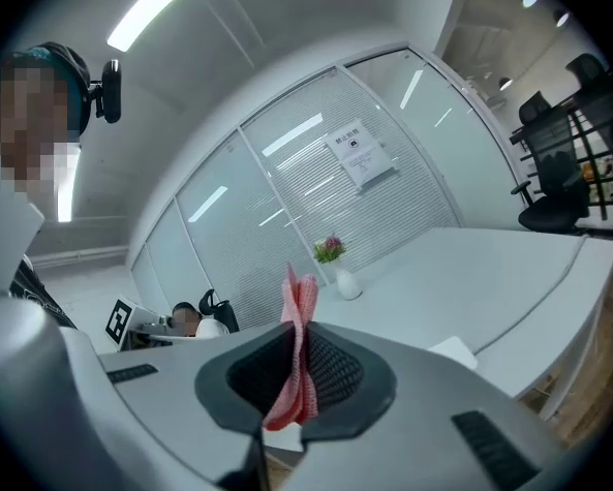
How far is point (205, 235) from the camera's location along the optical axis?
150.6 centimetres

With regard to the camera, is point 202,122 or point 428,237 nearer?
point 428,237

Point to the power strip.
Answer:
(456, 354)

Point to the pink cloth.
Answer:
[297,340]

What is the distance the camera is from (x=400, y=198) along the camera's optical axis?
103.5 centimetres

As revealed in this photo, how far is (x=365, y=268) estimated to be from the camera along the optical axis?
41.30 inches

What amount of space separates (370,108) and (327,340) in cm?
160.7

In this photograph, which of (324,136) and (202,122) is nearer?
(324,136)

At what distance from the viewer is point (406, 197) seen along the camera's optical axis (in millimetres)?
1023

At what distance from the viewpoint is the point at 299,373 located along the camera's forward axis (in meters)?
0.095

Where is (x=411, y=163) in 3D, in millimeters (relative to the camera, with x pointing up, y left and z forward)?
(622, -808, 991)

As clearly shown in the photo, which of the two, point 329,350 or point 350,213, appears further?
point 350,213

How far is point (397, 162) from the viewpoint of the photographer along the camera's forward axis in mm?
1016

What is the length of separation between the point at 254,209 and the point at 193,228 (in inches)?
33.94

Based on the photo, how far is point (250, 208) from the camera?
1.337m

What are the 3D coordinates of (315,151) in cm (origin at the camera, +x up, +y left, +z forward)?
(75.7, -7.9, 114.7)

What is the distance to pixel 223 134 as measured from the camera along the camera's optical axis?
1.328 metres

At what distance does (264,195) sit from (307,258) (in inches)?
25.91

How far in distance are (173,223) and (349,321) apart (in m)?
2.248
